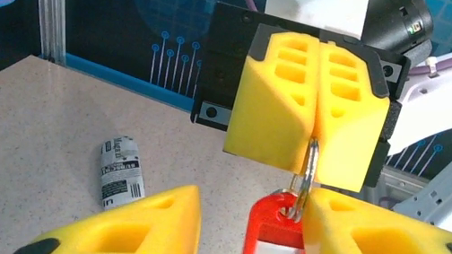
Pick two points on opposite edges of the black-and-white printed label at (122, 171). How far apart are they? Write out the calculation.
Actual span ≈ 6.0 cm
Edges: (101, 175), (141, 168)
Span in pixels = √((141 - 101)² + (175 - 168)²) = 41 px
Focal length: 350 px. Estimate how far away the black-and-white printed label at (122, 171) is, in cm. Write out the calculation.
Depth = focal length × actual span / span in pixels = 350 × 6.0 / 41 = 51.2 cm
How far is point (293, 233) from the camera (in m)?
0.113
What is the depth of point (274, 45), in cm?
13.0
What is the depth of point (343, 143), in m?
0.098
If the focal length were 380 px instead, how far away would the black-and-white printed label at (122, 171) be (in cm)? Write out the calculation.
Depth = focal length × actual span / span in pixels = 380 × 6.0 / 41 = 55.6 cm
